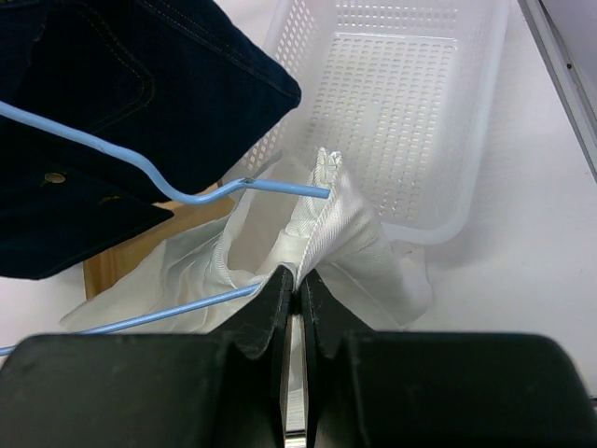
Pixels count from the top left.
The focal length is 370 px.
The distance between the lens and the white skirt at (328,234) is 144 mm.
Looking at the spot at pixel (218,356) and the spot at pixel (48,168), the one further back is the spot at pixel (48,168).
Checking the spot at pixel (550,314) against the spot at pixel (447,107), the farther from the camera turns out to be the spot at pixel (447,107).
